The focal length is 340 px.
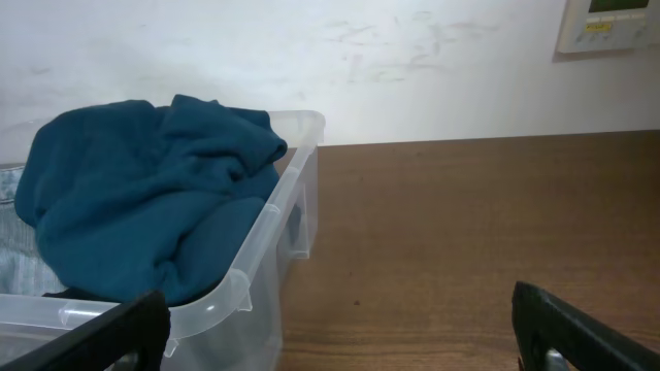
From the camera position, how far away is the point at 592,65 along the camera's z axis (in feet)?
1.770

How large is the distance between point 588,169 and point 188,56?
663mm

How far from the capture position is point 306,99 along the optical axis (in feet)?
1.986

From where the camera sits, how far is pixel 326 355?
0.264m

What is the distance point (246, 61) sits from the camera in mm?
578

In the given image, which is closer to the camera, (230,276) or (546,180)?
(230,276)

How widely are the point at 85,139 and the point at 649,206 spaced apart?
612 mm

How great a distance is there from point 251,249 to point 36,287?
144 millimetres

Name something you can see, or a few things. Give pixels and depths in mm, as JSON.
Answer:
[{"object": "beige wall panel", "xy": [614, 24], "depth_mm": 495}, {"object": "whitish wall", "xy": [413, 72], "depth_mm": 568}]

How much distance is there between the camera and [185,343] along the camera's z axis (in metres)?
0.161

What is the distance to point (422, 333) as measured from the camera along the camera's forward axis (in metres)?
0.274

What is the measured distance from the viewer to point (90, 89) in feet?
2.027

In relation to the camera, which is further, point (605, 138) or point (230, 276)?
point (605, 138)

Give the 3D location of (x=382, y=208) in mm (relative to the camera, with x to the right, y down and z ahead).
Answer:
(72, 32, 439)

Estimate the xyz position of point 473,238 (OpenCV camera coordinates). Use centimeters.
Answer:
(16.5, 6.1, 37.4)

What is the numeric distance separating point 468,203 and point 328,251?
19.9 centimetres

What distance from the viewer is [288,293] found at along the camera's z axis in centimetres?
32.3
